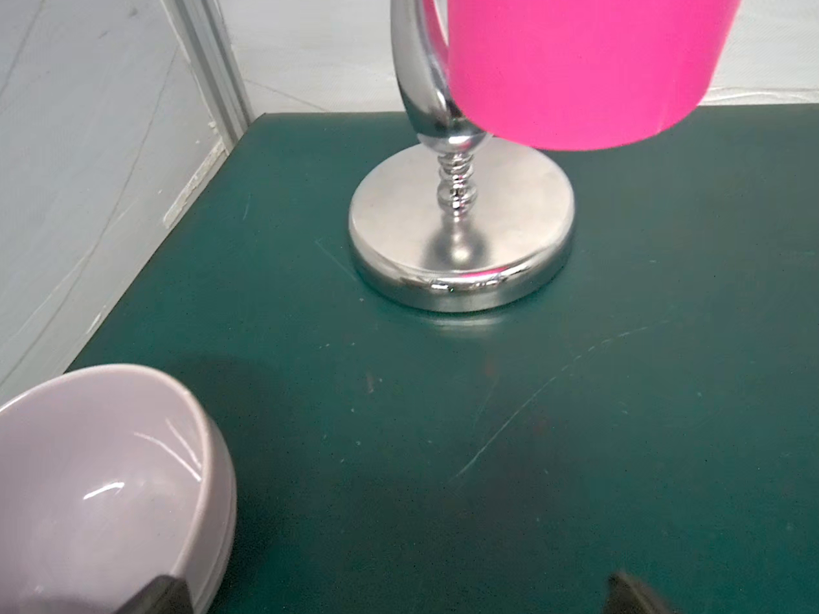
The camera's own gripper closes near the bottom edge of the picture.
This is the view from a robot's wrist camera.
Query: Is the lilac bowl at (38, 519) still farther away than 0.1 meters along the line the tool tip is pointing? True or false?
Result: False
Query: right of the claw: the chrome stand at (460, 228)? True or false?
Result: True
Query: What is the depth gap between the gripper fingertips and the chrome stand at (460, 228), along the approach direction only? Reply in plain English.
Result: The gripper's remaining advance to be level with the chrome stand at (460, 228) is 8.0 inches.
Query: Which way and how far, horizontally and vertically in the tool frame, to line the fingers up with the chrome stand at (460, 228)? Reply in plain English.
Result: To center the chrome stand at (460, 228) on the tool axis, the gripper moves 1.5 inches to the right and 1.3 inches up.
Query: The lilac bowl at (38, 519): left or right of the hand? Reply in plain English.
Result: To center on the lilac bowl at (38, 519), the arm must translate left.
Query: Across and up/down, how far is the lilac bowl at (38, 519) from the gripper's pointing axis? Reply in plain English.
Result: Aligning the claw with the lilac bowl at (38, 519) in the gripper's own frame takes 5.8 inches to the left and 1.9 inches down.
